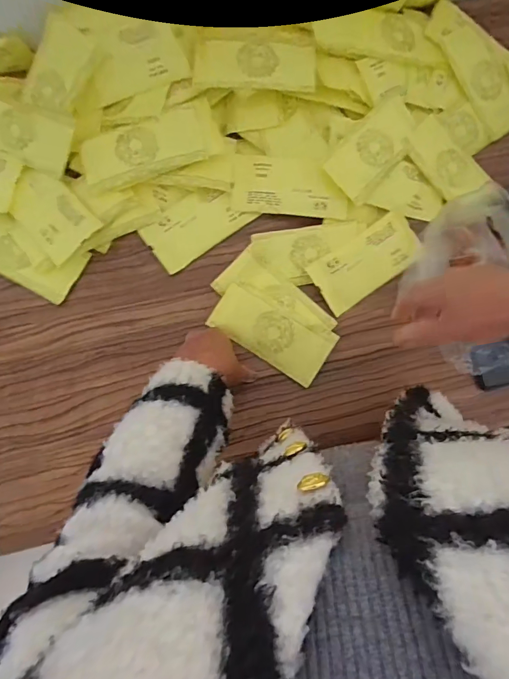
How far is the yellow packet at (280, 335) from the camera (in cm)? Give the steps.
Edges: (219, 300), (323, 364)
True size ≈ 17.8 cm
Size in the image = √((323 − 219)² + (364 − 300)²) = 122 px
Focal length ≈ 420 px
Distance from the camera = focal length × true size ÷ size in the image = 420 × 17.8 ÷ 122 = 61.3 cm
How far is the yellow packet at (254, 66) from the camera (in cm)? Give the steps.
Edges: (194, 63), (316, 68)
True size ≈ 17.9 cm
Size in the image = √((316 − 194)² + (68 − 63)²) = 122 px
Distance from the camera = focal length × true size ÷ size in the image = 420 × 17.9 ÷ 122 = 61.6 cm
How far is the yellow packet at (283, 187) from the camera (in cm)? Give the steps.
Edges: (231, 191), (348, 201)
True size ≈ 17.7 cm
Size in the image = √((348 − 231)² + (201 − 191)²) = 117 px
Distance from the camera = focal length × true size ÷ size in the image = 420 × 17.7 ÷ 117 = 63.5 cm
